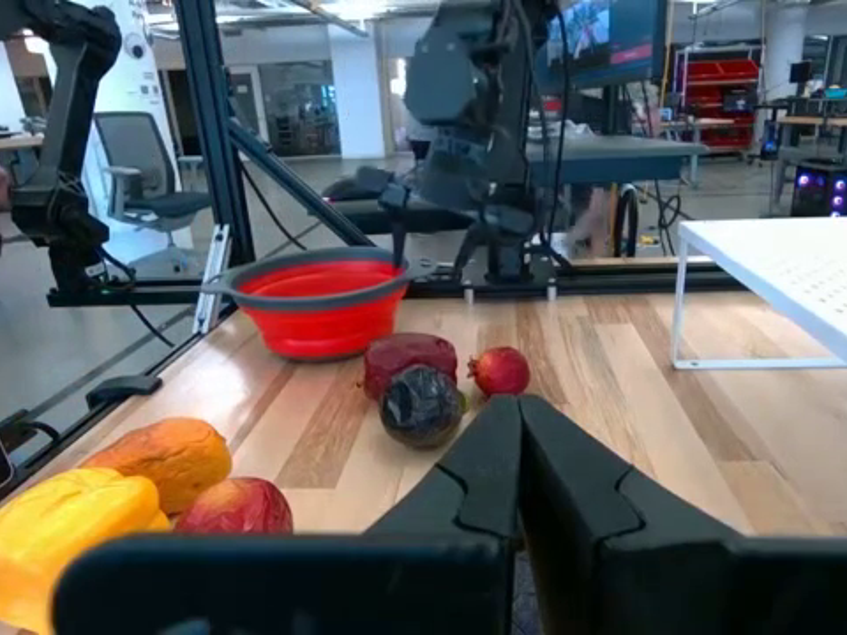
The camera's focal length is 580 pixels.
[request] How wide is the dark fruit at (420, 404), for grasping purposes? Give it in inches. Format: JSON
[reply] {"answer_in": 2.2}
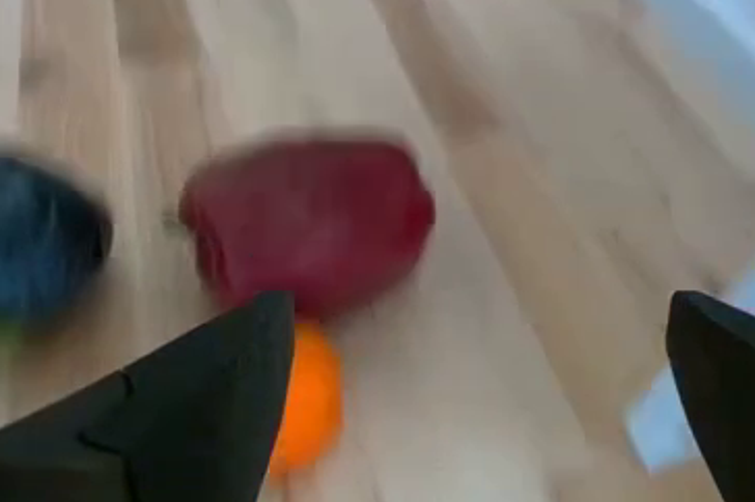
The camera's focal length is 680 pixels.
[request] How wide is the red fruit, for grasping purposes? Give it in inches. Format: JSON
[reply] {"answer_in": 3.0}
